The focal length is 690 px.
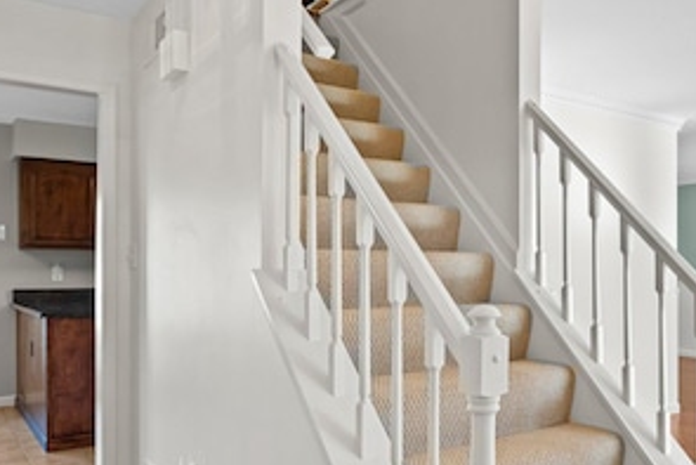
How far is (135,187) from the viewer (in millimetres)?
3694

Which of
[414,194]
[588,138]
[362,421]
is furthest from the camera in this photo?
[588,138]

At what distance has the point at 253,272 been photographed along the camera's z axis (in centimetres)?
230

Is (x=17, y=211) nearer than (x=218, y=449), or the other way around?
(x=218, y=449)

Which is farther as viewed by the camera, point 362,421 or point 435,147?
point 435,147

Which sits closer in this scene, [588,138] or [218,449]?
[218,449]

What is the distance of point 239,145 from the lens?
247 cm

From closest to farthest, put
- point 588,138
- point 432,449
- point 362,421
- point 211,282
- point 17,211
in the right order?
point 432,449
point 362,421
point 211,282
point 588,138
point 17,211

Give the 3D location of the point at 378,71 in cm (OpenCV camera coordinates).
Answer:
(19, -82, 368)

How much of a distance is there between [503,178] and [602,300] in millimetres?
2110

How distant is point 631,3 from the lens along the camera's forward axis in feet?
10.2

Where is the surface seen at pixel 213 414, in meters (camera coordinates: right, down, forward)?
(-0.45, 0.64, 2.55)

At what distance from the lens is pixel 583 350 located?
2393 millimetres

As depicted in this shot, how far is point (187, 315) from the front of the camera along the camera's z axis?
2.86 metres

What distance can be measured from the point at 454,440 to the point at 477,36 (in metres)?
1.78

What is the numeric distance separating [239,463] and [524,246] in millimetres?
1311

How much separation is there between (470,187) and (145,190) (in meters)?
1.54

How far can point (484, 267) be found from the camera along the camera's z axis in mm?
2771

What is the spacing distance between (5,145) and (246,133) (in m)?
4.89

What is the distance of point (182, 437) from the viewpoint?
9.39 feet

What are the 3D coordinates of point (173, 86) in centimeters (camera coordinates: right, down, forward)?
(-70, -61, 319)

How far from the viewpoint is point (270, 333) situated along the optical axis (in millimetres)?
2134

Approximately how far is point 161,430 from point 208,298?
81 centimetres
